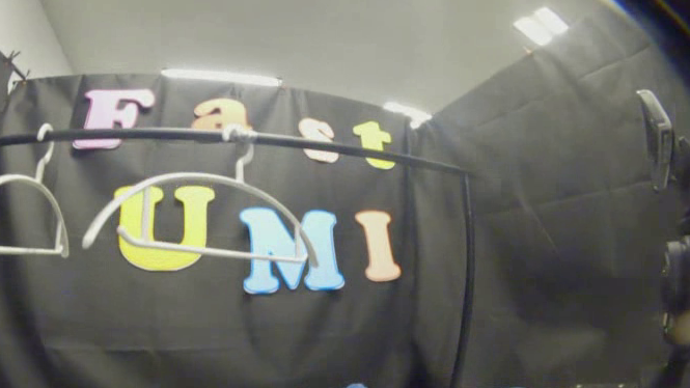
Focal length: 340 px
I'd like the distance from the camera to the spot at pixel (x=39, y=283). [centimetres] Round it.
The spot at pixel (x=39, y=283) sits about 61 cm away.
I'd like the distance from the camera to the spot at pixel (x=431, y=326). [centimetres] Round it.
It's 104 cm away.
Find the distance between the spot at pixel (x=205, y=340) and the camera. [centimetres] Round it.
It's 76 cm away.
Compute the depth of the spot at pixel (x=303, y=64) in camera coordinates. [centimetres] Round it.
That's 275 cm.
